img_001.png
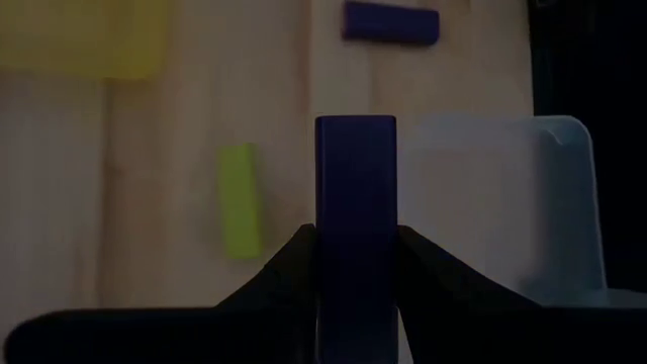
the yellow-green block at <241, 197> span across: 25 mm.
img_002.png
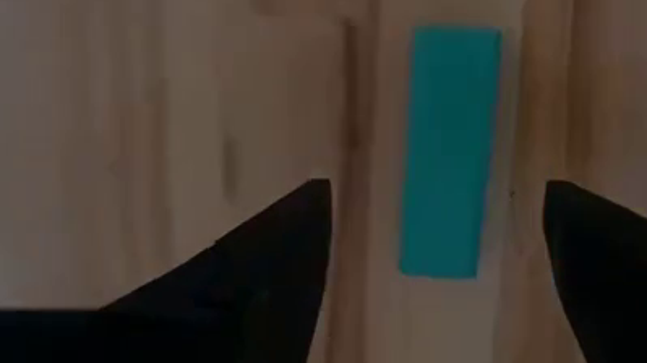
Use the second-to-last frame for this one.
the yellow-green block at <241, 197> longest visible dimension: 76 mm.
